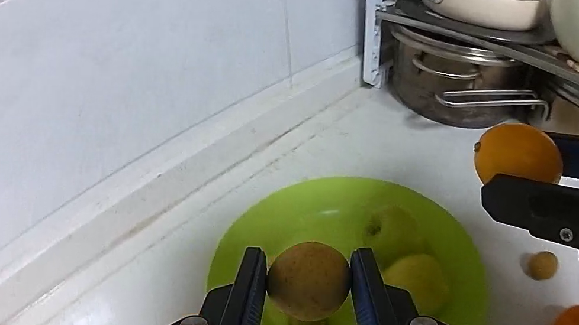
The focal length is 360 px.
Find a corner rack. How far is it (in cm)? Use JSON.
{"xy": [520, 42], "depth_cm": 35.0}
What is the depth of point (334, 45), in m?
0.48
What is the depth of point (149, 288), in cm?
28.6
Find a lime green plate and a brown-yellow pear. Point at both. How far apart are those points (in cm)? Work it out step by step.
Lime green plate: at (460, 273), depth ~ 27.0 cm
Brown-yellow pear: at (308, 279), depth ~ 11.2 cm
Offset in the image plane ~ 13.5 cm
Depth offset = 27.0 - 11.2 = 15.8 cm
Straight-line distance = sqrt(offset in the image plane**2 + depth offset**2) = sqrt(13.5**2 + 15.8**2) = 20.8 cm
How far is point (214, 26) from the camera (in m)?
0.33
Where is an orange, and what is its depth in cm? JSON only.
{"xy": [518, 155], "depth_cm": 11.8}
